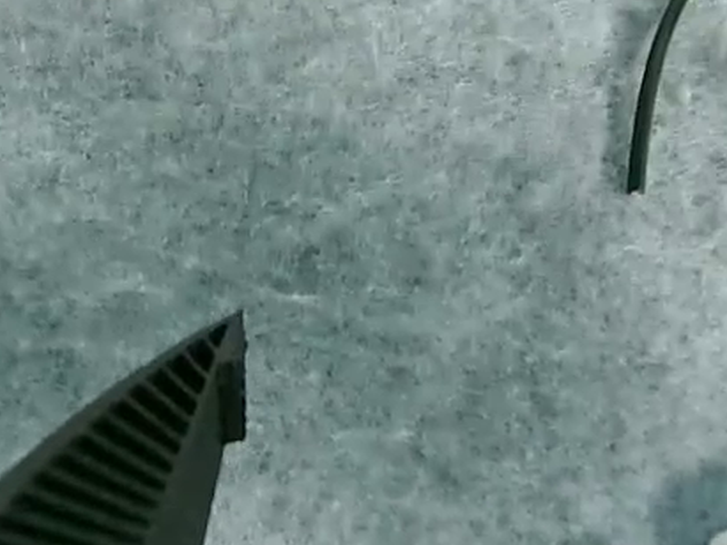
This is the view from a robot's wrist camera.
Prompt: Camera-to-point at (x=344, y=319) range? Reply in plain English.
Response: The picture puts the point at (x=344, y=319) at a depth of 18.1 cm.

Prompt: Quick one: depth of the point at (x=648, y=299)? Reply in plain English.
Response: From where the picture was taken, the point at (x=648, y=299) is about 18.6 cm away.

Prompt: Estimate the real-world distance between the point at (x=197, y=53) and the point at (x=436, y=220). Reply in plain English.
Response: Straight-line distance, the point at (x=197, y=53) to the point at (x=436, y=220): 7.0 cm.

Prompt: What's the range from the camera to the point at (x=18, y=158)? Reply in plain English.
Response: The depth of the point at (x=18, y=158) is 18.2 cm.

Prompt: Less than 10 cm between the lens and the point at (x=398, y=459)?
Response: Nope.

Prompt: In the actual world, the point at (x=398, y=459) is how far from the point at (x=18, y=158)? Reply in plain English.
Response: Straight-line distance, the point at (x=398, y=459) to the point at (x=18, y=158): 11.2 cm.

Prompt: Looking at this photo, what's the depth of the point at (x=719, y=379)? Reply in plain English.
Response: The z-distance from the camera to the point at (x=719, y=379) is 18.5 cm.

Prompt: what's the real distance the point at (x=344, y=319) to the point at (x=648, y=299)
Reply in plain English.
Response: Measured in 3D, the distance from the point at (x=344, y=319) to the point at (x=648, y=299) is 6.8 cm.

